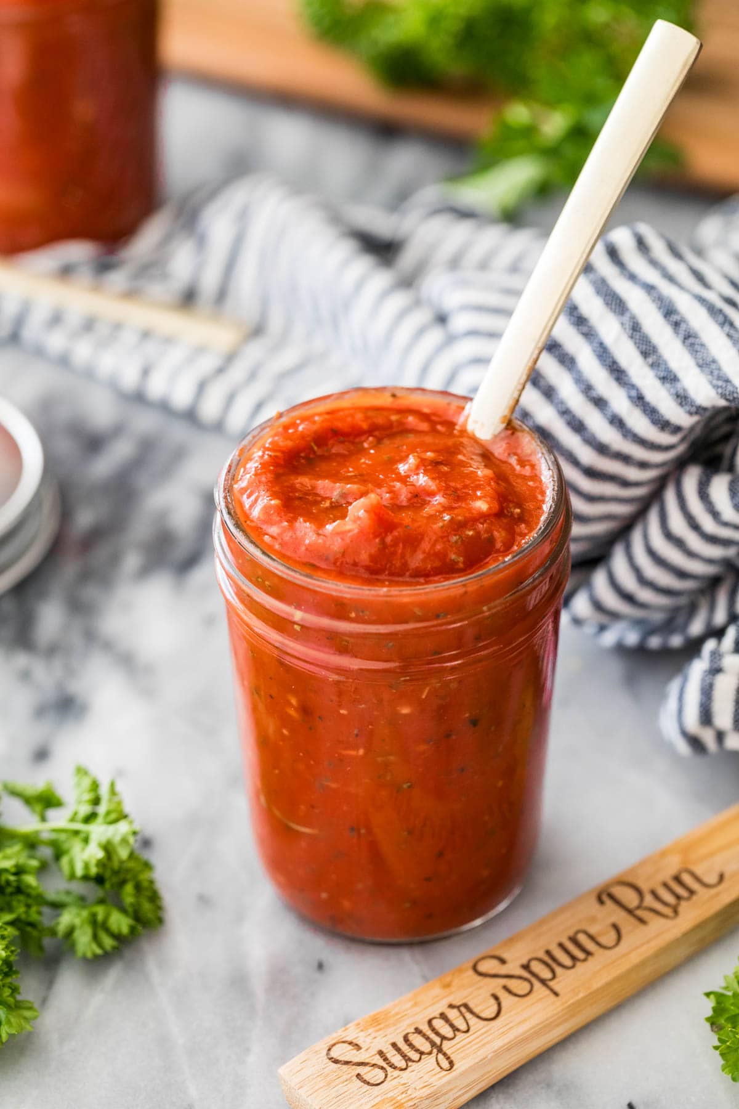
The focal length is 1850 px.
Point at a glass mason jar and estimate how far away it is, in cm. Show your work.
Pixel: (396, 722)
Edges: (364, 394), (409, 939)
Apparent size = sqrt((409 - 364)**2 + (939 - 394)**2) = 547 px
True size ~ 11.4 cm
Distance from the camera = focal length * true size / apparent size = 1850 * 11.4 / 547 = 38.6 cm
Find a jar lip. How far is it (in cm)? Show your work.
Pixel: (387, 586)
Edges: (220, 519), (560, 512)
Apparent size = sqrt((560 - 220)**2 + (519 - 512)**2) = 340 px
True size ~ 6.8 cm
Distance from the camera = focal length * true size / apparent size = 1850 * 6.8 / 340 = 37.0 cm
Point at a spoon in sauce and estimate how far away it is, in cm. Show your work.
Pixel: (584, 222)
Edges: (474, 435), (680, 29)
Apparent size = sqrt((680 - 474)**2 + (435 - 29)**2) = 455 px
True size ~ 9.4 cm
Distance from the camera = focal length * true size / apparent size = 1850 * 9.4 / 455 = 38.2 cm
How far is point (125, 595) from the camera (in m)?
0.518
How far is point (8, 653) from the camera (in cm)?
49.4
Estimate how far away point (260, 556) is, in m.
0.369
